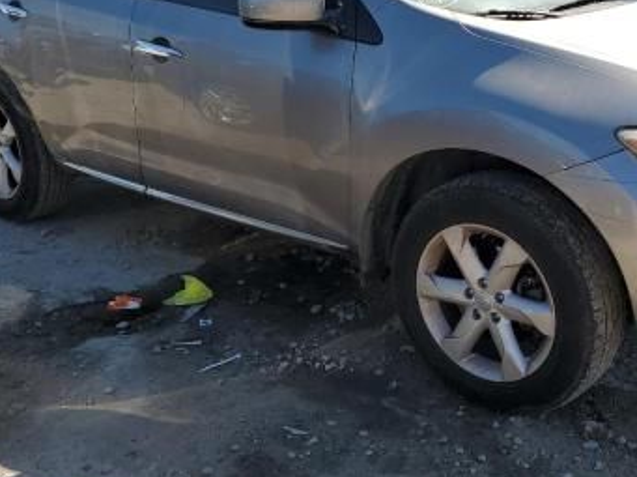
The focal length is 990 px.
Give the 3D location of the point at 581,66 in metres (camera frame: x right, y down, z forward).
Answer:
(0.78, -0.51, 2.87)

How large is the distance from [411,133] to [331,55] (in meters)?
0.44

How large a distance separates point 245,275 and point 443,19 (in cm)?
162

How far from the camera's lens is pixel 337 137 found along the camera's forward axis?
3393 mm

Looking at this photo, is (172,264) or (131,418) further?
(172,264)

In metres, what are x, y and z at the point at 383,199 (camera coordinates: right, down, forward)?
(0.23, -0.14, 3.40)

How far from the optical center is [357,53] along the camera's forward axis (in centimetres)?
330

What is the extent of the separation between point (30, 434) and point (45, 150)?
6.24 ft

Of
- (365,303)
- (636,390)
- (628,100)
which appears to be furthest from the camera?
(365,303)

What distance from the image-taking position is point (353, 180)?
11.2 feet

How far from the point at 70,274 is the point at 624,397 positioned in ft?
8.14

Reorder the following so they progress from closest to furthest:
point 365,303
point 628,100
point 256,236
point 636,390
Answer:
point 628,100 → point 636,390 → point 365,303 → point 256,236

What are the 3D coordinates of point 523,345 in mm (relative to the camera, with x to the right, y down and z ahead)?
(655, 339, 3140)

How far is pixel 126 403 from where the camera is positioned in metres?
3.43

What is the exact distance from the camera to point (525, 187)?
2934 millimetres

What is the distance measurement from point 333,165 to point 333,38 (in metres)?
0.44

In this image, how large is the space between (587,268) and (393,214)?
0.82m

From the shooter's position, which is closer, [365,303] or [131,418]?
[131,418]

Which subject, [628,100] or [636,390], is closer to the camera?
[628,100]

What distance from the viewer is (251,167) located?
3.74 m

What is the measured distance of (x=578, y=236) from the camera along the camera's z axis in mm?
2850

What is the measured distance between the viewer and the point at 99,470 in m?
3.09

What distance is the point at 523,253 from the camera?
296cm
